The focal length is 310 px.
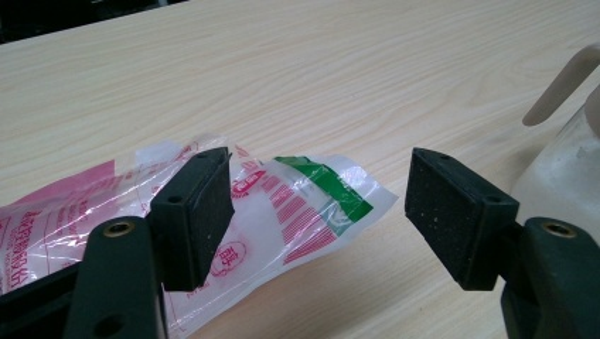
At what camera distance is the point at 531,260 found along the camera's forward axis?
0.062 m

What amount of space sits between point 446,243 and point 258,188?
100 millimetres

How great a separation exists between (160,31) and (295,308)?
1.173 ft

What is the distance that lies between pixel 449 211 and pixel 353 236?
59 mm

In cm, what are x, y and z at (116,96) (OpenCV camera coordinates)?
(-17.5, -7.0, 29.1)

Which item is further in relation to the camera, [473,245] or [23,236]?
[23,236]

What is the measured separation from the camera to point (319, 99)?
0.278 meters

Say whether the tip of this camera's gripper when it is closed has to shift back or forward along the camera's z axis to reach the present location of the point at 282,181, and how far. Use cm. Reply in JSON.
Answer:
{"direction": "forward", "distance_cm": 4.8}

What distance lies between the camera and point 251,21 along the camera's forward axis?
37.7 cm

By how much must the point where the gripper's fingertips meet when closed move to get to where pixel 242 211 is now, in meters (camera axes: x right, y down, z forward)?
(-0.039, 0.014, 0.043)

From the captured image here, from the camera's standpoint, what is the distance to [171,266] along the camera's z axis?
0.250 feet

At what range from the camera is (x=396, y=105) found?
0.270 meters

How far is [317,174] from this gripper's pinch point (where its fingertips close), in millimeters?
43

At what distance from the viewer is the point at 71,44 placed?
35.7 centimetres

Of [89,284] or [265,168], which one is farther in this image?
[265,168]

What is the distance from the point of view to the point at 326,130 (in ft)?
0.827

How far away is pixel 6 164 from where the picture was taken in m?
0.240

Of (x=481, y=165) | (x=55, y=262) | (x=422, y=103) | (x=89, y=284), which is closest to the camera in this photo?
(x=89, y=284)

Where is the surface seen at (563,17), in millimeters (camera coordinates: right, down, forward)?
(310, -179, 359)

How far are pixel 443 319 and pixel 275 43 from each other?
1.000 ft

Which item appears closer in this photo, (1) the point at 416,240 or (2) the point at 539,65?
(1) the point at 416,240

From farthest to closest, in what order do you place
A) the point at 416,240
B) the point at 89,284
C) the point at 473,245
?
the point at 416,240 > the point at 473,245 > the point at 89,284

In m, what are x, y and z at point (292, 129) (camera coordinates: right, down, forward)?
(-0.006, -0.034, 0.254)

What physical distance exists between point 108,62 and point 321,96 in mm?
238

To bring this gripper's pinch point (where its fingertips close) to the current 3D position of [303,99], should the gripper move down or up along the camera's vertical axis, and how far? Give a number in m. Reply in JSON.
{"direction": "up", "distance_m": 0.071}

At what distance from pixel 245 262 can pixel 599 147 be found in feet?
0.549

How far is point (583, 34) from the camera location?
13.15 inches
